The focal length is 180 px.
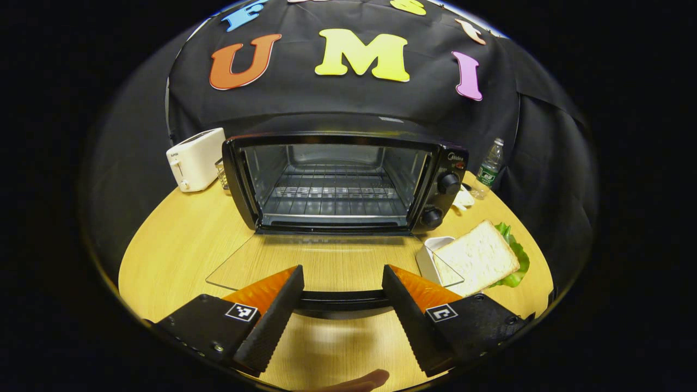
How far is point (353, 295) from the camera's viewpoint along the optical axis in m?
0.128

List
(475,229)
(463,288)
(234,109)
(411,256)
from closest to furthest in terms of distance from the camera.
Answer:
(463,288) < (475,229) < (411,256) < (234,109)

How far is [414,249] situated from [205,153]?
0.579 m

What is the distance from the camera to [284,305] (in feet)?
0.292

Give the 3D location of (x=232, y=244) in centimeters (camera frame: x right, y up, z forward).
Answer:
(-20.6, -9.1, 25.8)

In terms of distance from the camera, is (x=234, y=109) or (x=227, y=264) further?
(x=234, y=109)

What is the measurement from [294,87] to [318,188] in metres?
0.420

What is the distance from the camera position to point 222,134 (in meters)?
0.434

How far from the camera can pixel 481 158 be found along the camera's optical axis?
0.633 metres

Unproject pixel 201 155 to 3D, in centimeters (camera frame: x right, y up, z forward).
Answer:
(-39.6, 13.8, 33.6)

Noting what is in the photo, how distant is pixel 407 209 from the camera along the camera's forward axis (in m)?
0.268

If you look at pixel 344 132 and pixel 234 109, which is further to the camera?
pixel 234 109

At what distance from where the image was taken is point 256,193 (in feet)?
0.798

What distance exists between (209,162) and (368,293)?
53.4 cm

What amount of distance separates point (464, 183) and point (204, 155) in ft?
2.625

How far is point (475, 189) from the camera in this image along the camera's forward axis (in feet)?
1.340

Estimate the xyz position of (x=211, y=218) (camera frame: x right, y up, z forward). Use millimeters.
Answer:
(-302, -46, 303)

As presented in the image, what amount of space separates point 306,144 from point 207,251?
0.925 feet

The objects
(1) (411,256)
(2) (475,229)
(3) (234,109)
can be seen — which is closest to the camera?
(2) (475,229)

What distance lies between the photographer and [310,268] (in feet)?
0.790

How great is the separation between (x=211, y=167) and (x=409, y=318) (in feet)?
1.881

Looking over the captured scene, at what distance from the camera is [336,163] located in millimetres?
433

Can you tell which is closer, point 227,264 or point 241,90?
point 227,264
